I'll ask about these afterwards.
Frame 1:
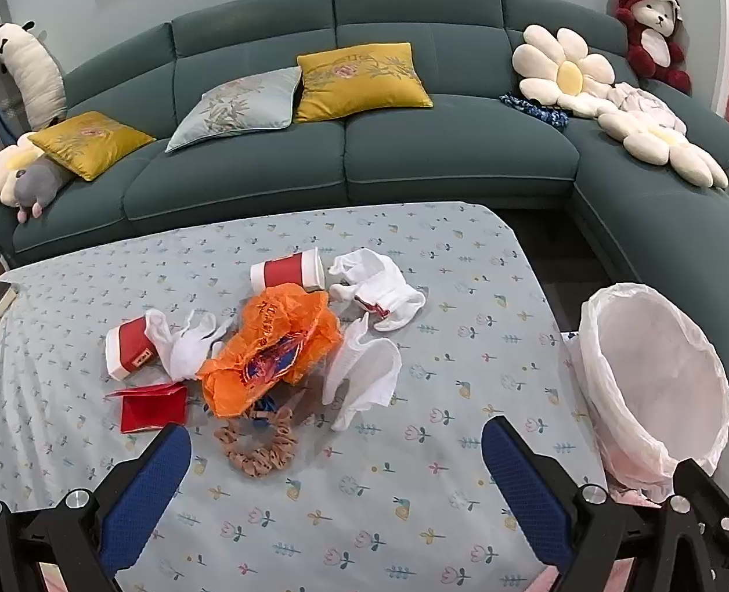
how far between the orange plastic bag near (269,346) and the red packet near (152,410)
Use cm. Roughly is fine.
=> 16 cm
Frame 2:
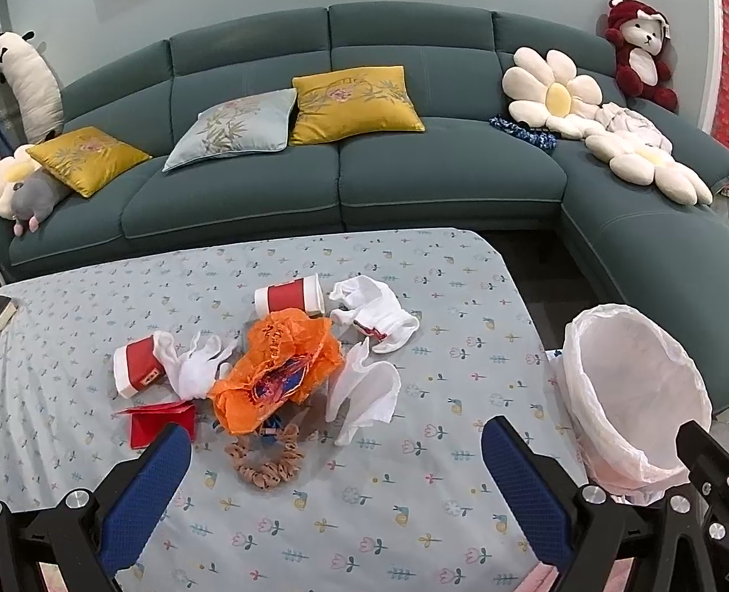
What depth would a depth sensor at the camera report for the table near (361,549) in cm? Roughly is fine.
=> 26 cm
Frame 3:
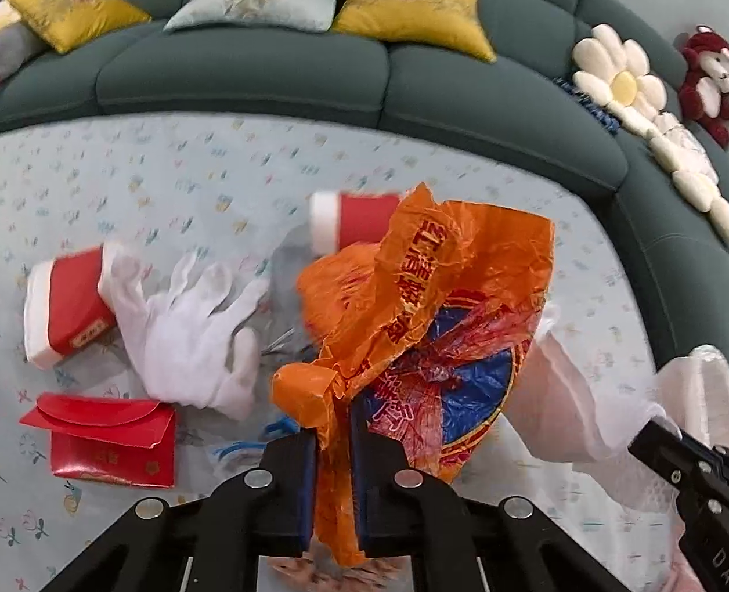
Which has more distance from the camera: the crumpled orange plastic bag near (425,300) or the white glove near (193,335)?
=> the white glove
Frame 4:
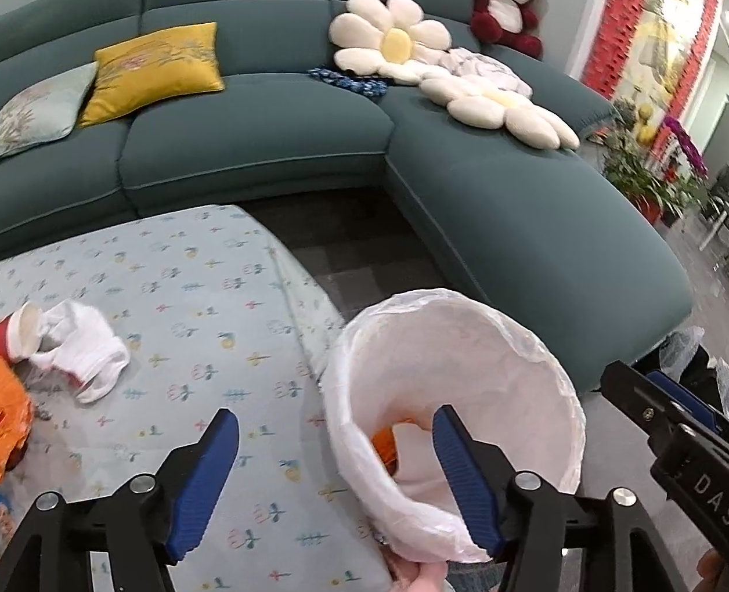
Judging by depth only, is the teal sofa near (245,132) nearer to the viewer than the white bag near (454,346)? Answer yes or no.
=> no
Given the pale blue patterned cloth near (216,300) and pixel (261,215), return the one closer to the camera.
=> the pale blue patterned cloth near (216,300)
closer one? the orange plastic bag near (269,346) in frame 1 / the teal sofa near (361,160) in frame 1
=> the orange plastic bag
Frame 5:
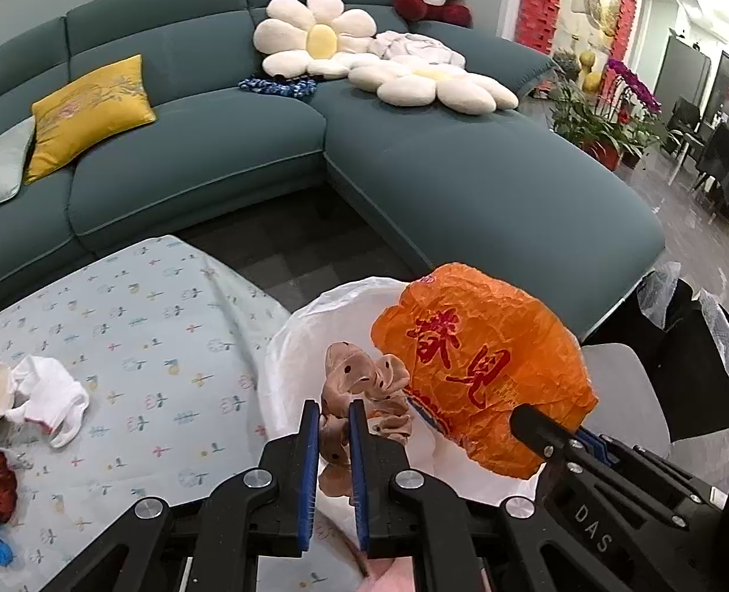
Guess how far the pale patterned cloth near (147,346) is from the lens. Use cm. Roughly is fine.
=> 32 cm
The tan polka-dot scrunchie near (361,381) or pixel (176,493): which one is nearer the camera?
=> the tan polka-dot scrunchie near (361,381)
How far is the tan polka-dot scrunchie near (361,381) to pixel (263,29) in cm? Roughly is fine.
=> 136 cm
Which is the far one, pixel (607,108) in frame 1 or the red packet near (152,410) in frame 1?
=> pixel (607,108) in frame 1
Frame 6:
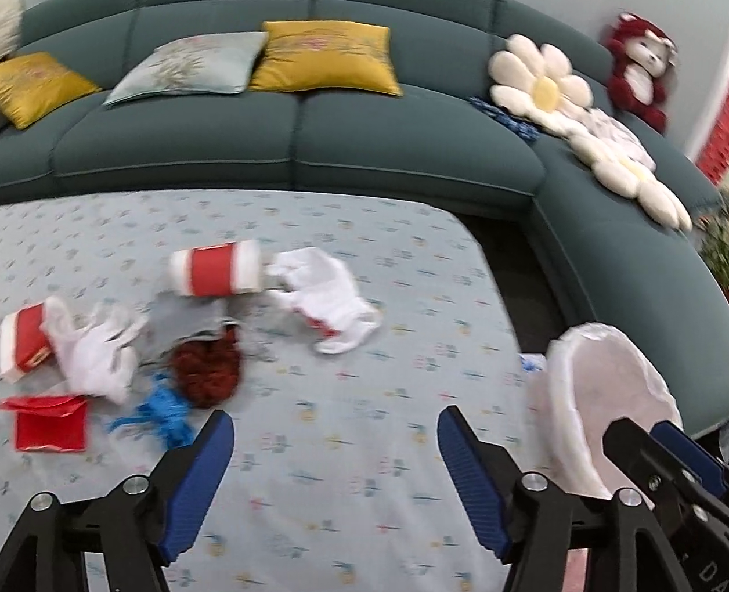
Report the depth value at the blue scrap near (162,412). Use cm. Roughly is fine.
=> 23 cm
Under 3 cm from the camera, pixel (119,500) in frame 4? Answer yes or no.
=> no
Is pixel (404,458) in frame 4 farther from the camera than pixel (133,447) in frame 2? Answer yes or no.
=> yes
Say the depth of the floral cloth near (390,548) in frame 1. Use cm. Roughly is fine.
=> 24 cm
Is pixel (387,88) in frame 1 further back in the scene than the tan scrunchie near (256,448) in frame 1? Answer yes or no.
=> yes
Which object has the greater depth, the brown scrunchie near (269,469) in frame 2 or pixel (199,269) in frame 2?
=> pixel (199,269) in frame 2
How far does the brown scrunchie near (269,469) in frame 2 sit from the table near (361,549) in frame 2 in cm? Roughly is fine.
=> 12 cm
